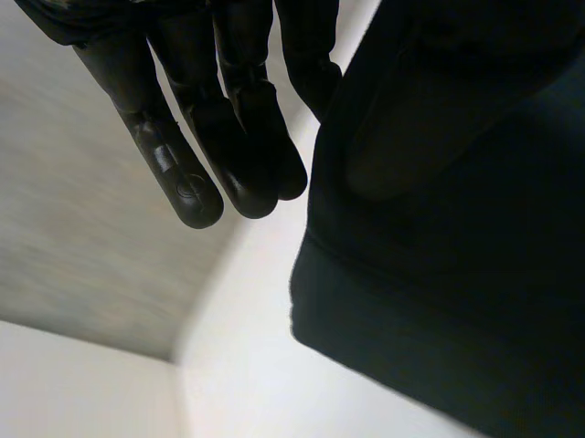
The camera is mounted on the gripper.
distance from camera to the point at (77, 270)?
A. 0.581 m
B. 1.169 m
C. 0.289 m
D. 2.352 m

A

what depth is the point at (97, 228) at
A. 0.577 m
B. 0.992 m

A

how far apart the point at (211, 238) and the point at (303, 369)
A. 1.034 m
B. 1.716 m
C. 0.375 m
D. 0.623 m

C

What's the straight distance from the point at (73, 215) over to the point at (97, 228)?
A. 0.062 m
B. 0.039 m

B

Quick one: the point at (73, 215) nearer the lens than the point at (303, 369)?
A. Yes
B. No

B

